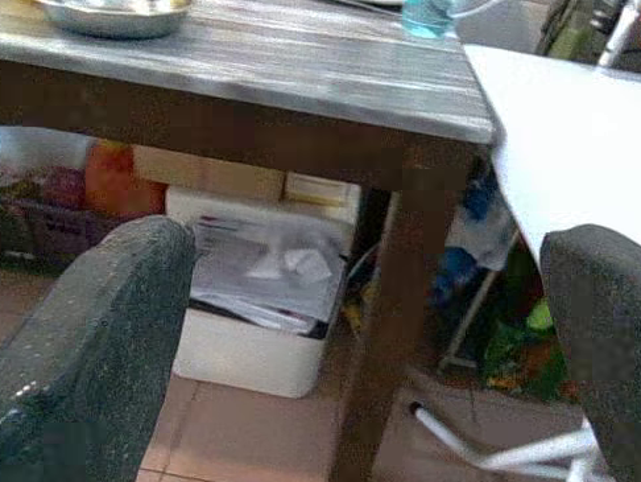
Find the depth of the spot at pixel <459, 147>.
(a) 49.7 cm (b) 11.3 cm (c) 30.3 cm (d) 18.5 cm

(a)

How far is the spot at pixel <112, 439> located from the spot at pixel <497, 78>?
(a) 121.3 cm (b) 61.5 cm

(b)

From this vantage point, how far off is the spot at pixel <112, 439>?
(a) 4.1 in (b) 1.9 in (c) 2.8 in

(c)

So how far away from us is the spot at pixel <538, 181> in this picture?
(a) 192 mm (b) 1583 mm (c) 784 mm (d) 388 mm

(d)

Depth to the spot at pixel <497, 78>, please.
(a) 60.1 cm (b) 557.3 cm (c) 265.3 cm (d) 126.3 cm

(a)

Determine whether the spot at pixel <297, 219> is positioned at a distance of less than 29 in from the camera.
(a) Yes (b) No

(b)

